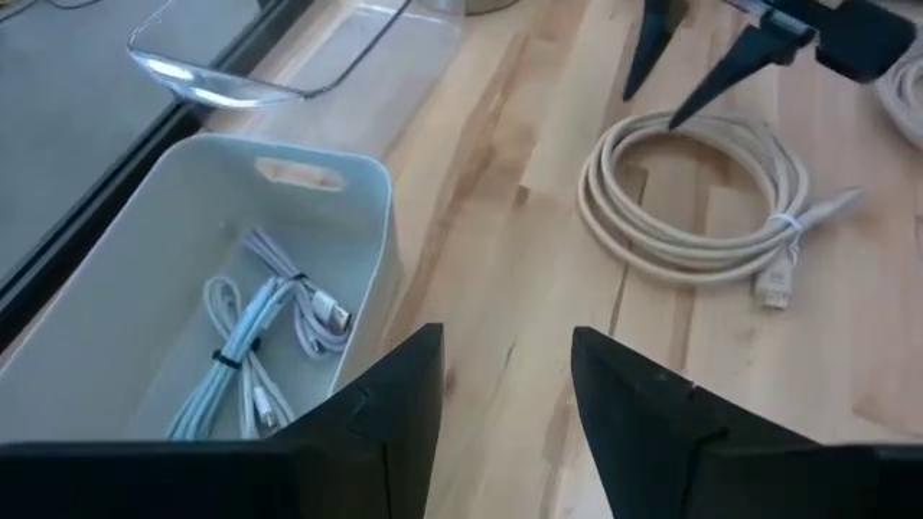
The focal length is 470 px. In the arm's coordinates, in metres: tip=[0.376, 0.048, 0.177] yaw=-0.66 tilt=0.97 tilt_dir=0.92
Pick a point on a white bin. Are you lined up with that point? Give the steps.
White bin: at (104, 369)
Spot straight below the gripper: (491, 484)
Gap right in the image ≈ -0.206 m
Gap up in the image ≈ 0.050 m
Image right, in the arm's axes = (cos(yaw), sin(yaw)) = (cos(-0.66), sin(-0.66)) = (0.790, -0.613)
Image up, in the arm's axes = (-sin(yaw), cos(yaw)) = (0.613, 0.790)
Move = gap right · image right + gap up · image up = -0.206 · (0.790, -0.613) + 0.050 · (0.613, 0.790) = (-0.132, 0.166) m
New position = tip + move = (0.376, 0.048) + (-0.132, 0.166) = (0.244, 0.214) m
Length of the move = √((-0.132)² + 0.166²) = 0.212 m
Lined up (within 0.02 m)? 0.212 ≥ 0.02, so no
